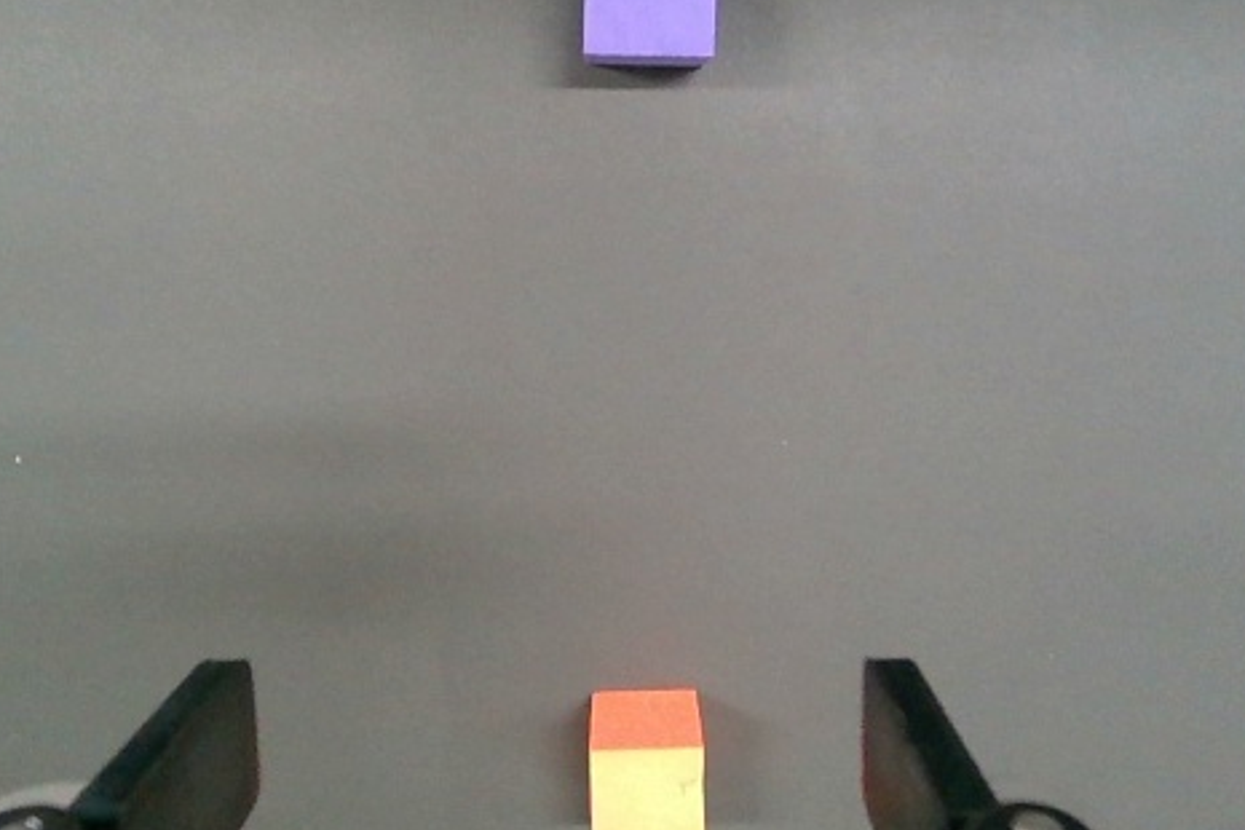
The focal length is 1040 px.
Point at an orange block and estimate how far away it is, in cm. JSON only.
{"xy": [643, 734], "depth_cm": 55.7}
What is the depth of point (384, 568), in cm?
59.2
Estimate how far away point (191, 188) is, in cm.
55.6
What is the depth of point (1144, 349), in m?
0.565
